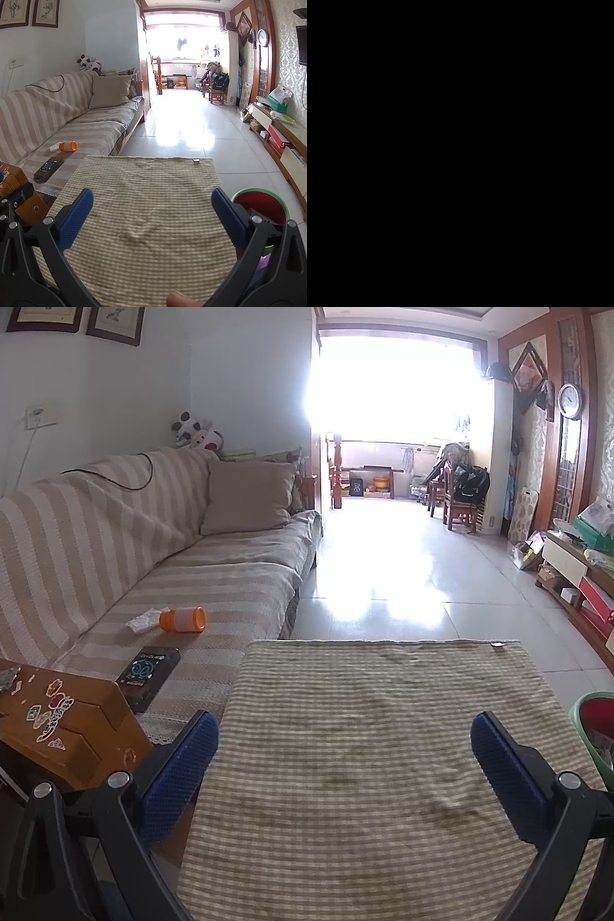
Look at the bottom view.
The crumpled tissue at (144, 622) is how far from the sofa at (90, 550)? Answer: 30.9 cm
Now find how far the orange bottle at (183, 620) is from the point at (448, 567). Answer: 185.0 cm
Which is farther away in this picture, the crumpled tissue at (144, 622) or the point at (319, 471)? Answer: The point at (319, 471)
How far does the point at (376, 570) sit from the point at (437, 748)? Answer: 171.2 cm
